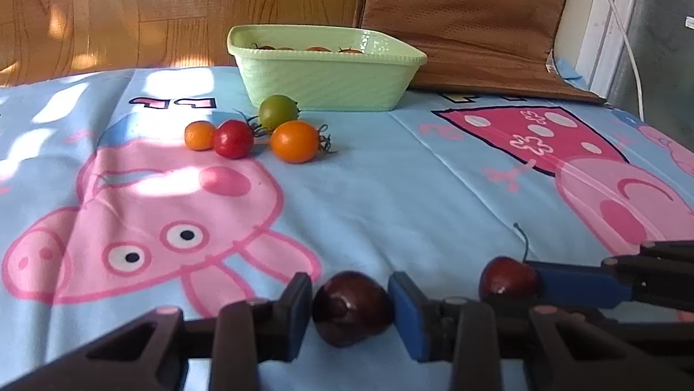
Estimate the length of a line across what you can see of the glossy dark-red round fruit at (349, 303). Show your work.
True span ≈ 2.5 cm
Edge pixels: (337, 274), (364, 339)
Span in pixels = √((364 − 337)² + (339 − 274)²) = 70 px
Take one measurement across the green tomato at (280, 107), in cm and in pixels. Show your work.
True span ≈ 2.9 cm
Edge pixels: (258, 119), (294, 101)
Span in pixels = √((294 − 258)² + (119 − 101)²) = 40 px
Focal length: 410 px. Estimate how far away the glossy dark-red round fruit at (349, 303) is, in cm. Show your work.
Distance = focal length × true span / span in pixels = 410 × 2.5 / 70 = 14.6 cm
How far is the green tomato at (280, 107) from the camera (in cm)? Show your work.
Distance = focal length × true span / span in pixels = 410 × 2.9 / 40 = 29.7 cm
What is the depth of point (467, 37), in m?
0.576
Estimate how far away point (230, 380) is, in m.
0.066
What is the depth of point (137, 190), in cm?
21.3
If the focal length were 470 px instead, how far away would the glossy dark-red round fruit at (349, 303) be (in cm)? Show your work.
Distance = focal length × true span / span in pixels = 470 × 2.5 / 70 = 16.8 cm
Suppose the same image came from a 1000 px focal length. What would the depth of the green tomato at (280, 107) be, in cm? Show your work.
Distance = focal length × true span / span in pixels = 1000 × 2.9 / 40 = 72.5 cm
